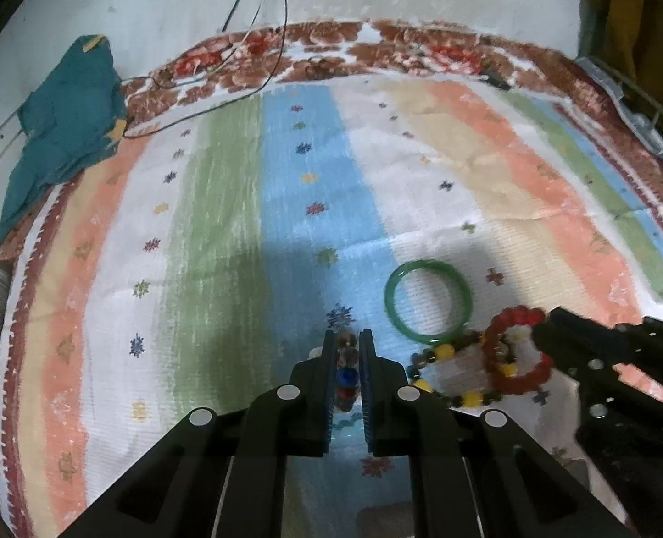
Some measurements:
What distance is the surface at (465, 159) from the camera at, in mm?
318 millimetres
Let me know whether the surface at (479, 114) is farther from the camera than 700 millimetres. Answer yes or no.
no
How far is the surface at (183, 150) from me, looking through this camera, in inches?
14.2 inches
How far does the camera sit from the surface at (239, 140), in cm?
36.0 centimetres
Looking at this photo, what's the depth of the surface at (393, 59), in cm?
51.7 centimetres
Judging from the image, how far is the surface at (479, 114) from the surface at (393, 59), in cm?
28.0 centimetres
